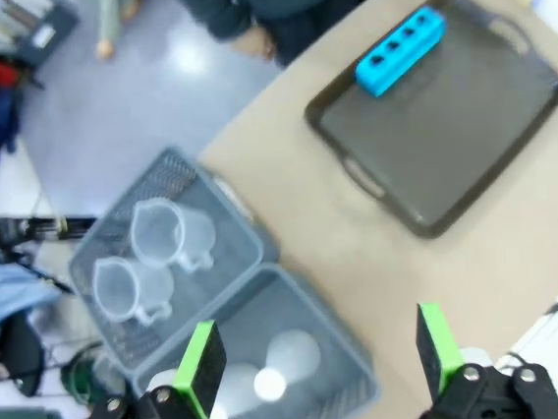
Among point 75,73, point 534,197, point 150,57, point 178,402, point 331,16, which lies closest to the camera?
point 178,402

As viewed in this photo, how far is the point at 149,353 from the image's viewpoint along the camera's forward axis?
54.5cm

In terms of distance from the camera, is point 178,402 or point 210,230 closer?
point 178,402

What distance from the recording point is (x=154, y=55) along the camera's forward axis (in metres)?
1.829

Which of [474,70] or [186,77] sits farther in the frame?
[186,77]

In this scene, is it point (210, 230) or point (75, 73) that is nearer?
point (210, 230)

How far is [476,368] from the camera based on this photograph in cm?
8.8

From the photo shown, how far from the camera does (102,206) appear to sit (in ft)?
5.874

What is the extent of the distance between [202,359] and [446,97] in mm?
546

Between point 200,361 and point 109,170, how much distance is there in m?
1.932

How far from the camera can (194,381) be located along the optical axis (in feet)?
0.348

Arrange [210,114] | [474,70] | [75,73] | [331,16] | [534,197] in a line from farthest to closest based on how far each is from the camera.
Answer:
[75,73] > [210,114] > [331,16] > [474,70] > [534,197]

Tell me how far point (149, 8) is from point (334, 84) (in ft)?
6.407

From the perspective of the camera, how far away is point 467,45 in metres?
0.509

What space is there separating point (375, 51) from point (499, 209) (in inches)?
12.13

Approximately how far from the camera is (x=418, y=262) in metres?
0.505

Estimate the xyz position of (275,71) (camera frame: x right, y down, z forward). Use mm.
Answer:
(-18, -657, 1613)

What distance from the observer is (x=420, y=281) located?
50.1 centimetres

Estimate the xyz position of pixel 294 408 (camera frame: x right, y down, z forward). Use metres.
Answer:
(0.024, 0.325, 0.522)

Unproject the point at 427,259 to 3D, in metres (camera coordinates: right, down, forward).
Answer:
(0.224, 0.074, 0.501)

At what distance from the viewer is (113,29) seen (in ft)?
5.858

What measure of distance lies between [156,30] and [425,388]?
2.146 m

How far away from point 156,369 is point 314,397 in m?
0.255
